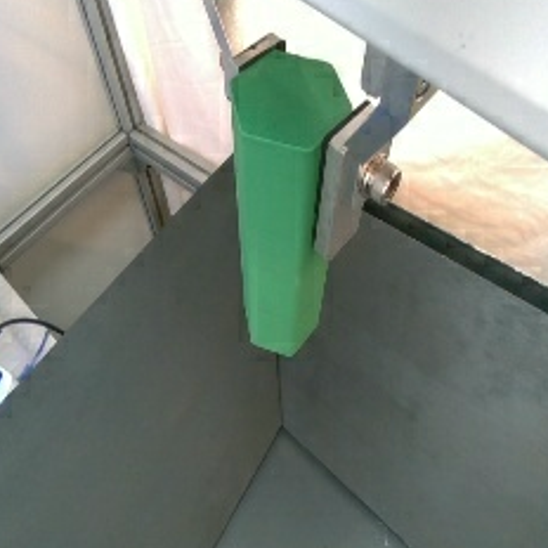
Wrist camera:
[request] Report the depth value at the spot at pixel column 50, row 60.
[reply] 24.2 inches
[request] Would you say the spot at pixel column 225, row 329 or the spot at pixel column 310, row 199 is farther from the camera?
[reply] the spot at pixel column 225, row 329
[request] How much distance separates the camera from the spot at pixel column 412, row 305?
[reply] 13.6 inches
[request] please estimate depth for the spot at pixel column 322, row 180
[reply] 4.6 inches
[request] I want to know how far the spot at pixel column 346, row 140 is from the camera.
[reply] 4.1 inches
